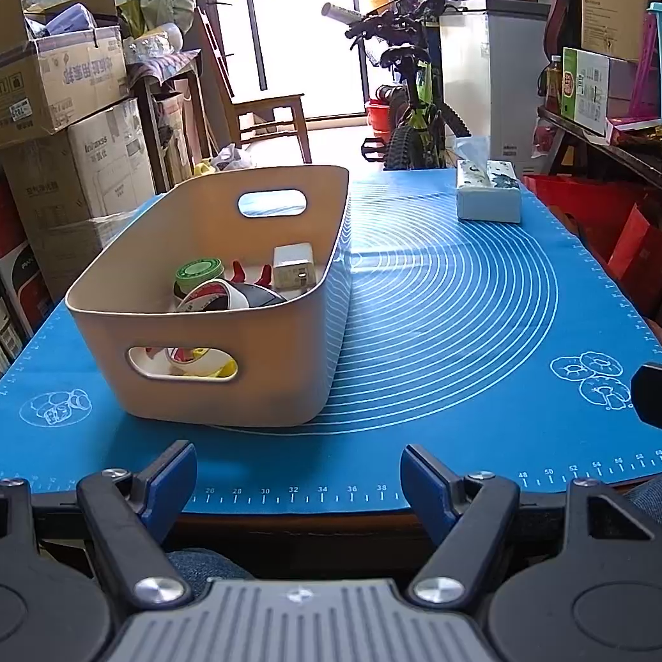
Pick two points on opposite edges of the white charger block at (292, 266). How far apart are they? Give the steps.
Real size ≈ 4.4 cm
Endpoints: (272, 269), (313, 265)
Apparent size = √((313 - 272)² + (269 - 265)²) = 41 px
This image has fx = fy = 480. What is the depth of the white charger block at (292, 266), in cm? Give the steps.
Depth = focal length · real size / apparent size = 480 · 4.4 / 41 = 51.5 cm
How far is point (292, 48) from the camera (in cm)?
284.3
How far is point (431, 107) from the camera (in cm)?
116.5
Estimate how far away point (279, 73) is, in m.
2.948
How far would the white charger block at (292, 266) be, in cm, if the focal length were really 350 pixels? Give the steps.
Depth = focal length · real size / apparent size = 350 · 4.4 / 41 = 37.6 cm
